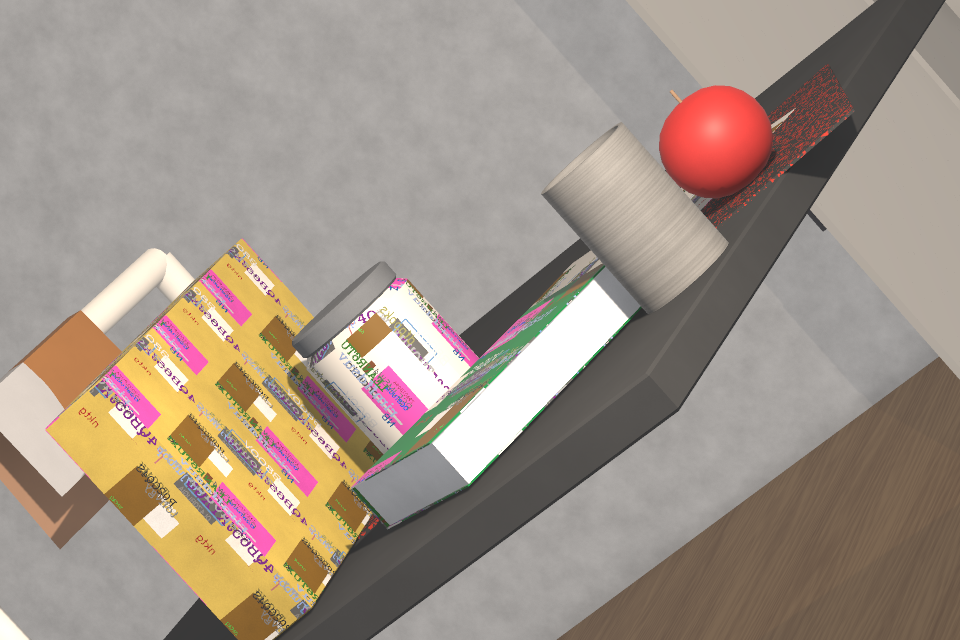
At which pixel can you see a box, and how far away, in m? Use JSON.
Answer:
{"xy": [227, 448], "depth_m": 1.947}

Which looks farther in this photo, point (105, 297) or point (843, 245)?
point (843, 245)

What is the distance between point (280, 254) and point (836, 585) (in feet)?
4.635

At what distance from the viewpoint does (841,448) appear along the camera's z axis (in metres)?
5.162

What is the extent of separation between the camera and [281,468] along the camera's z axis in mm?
1987

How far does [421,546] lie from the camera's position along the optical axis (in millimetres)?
1802

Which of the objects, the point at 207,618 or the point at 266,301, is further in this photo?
the point at 207,618

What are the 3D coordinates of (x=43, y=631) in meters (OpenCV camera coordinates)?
(-0.827, 0.590, 5.900)

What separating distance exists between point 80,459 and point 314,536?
0.530ft

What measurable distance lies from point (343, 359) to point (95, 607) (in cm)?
392.7

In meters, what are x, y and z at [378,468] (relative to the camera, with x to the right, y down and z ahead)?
(-0.062, 0.091, 1.909)

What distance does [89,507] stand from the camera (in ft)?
7.170

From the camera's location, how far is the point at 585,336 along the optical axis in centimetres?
189.2

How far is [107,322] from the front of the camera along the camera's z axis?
2248 mm

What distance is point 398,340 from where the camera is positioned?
2004 mm

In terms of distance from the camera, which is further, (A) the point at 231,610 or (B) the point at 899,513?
(B) the point at 899,513

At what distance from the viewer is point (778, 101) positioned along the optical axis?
90.43 inches

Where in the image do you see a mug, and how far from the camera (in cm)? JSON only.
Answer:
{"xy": [635, 218], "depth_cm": 185.2}

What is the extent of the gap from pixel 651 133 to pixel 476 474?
3.388 meters
